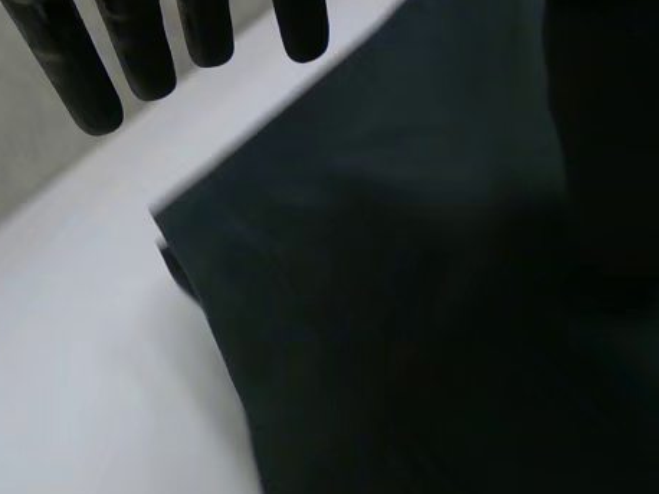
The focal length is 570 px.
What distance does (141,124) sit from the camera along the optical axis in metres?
0.58

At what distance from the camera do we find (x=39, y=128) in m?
0.57

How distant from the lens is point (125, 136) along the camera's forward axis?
57.8 centimetres

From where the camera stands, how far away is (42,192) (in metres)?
0.58

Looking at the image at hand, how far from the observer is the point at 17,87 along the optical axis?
0.55 metres

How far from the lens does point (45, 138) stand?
1.899 feet
